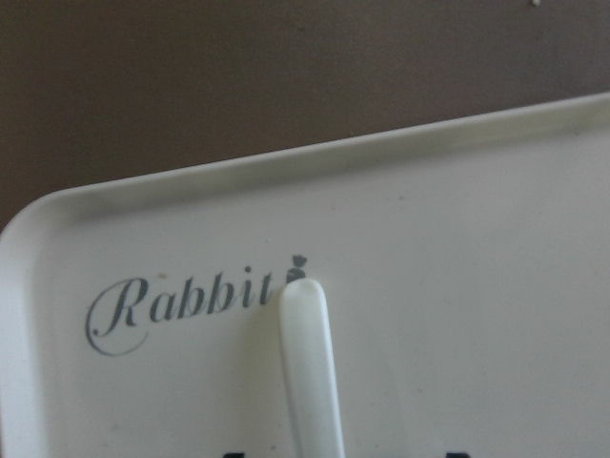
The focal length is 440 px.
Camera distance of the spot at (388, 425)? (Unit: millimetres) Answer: 158 millimetres
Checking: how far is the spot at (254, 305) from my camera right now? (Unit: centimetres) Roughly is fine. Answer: 16 centimetres
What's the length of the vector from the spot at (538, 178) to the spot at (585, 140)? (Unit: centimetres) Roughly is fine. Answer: 2 centimetres
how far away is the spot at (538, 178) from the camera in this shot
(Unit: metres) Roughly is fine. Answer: 0.16 metres
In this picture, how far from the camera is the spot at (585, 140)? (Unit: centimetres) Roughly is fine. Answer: 16 centimetres
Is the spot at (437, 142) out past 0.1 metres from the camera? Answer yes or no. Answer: yes
